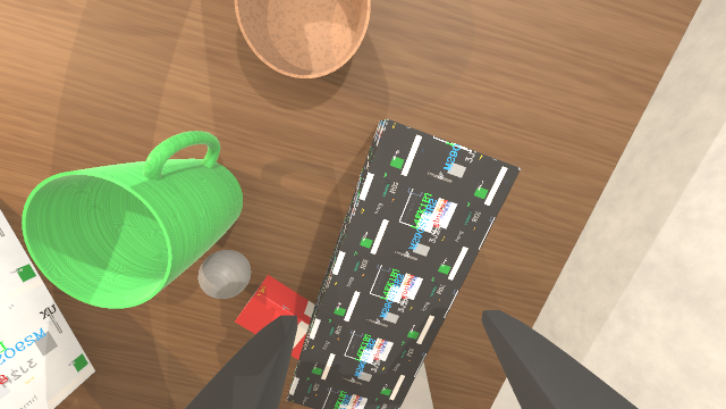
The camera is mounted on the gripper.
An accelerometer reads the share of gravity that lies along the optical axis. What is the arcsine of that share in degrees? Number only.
74
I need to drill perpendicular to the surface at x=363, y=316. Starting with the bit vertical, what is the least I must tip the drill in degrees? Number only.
0
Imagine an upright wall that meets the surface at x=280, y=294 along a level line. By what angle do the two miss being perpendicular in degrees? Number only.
90
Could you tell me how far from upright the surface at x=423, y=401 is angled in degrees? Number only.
90
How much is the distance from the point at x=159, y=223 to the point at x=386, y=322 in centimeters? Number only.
15.4
